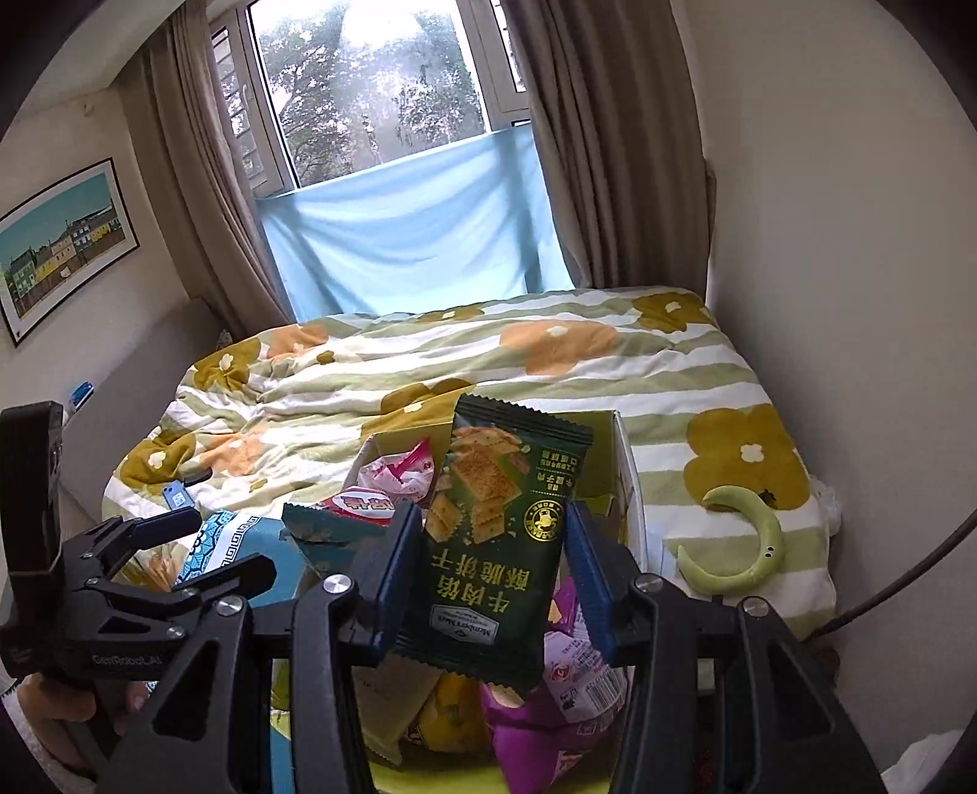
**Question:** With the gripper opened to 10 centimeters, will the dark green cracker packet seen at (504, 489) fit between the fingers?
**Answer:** yes

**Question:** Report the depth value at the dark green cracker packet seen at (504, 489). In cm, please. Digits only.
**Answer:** 11.3

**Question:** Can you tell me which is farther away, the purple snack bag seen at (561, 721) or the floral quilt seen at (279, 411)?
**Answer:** floral quilt

